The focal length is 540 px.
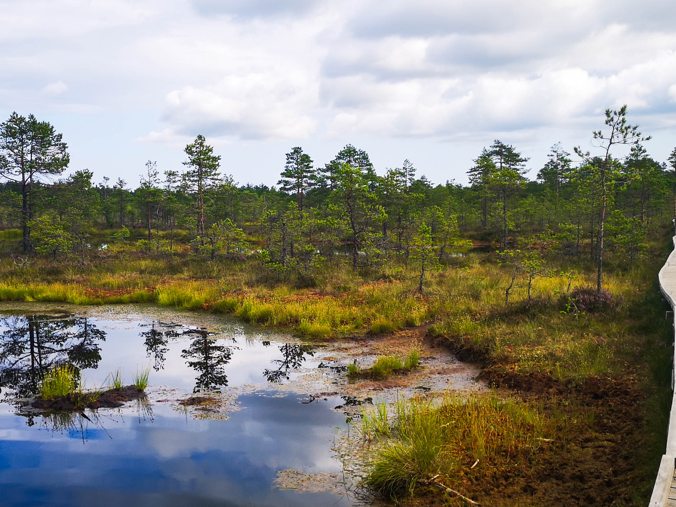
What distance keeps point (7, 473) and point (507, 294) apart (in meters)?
11.9

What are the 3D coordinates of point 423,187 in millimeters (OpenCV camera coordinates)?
(7040, -5401, 45571)

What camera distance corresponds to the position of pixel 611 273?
21567 mm

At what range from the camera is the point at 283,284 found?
66.9 ft

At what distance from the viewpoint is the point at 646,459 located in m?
6.12

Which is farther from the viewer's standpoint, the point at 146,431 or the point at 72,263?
the point at 72,263

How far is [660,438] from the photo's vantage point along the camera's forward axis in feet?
21.0

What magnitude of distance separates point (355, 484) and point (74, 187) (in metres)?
32.9

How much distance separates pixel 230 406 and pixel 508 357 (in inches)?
217

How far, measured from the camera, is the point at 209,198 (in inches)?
1459

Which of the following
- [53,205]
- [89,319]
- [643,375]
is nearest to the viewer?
[643,375]

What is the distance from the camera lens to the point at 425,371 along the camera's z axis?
1090 cm

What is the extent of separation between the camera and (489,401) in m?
8.30

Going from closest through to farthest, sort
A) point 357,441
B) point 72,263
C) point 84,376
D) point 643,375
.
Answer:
point 357,441 < point 643,375 < point 84,376 < point 72,263

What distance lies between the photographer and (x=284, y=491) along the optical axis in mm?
6378

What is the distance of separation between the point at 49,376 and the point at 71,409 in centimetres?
122

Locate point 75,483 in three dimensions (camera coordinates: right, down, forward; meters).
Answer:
(-3.32, 2.92, 6.62)

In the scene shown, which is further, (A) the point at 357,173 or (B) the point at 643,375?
(A) the point at 357,173

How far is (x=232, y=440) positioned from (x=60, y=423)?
3.07m

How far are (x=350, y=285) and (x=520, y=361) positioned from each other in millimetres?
9489

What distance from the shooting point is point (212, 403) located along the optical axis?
31.1 feet

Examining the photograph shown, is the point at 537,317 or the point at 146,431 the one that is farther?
the point at 537,317

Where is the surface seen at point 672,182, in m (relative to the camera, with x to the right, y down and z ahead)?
(27.35, -5.70, 45.64)
